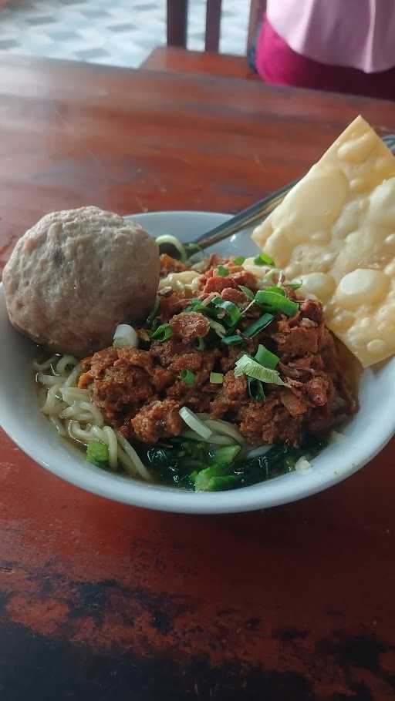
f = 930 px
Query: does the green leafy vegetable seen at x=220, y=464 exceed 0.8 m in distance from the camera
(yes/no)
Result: No.
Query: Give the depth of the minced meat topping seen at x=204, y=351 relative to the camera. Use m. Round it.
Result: 0.38 m.
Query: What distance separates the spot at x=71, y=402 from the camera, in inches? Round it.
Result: 15 in.
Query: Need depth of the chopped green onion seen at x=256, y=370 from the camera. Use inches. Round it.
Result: 14 in.
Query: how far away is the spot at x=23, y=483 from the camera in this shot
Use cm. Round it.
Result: 38 cm.
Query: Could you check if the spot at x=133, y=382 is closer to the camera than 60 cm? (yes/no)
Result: Yes.
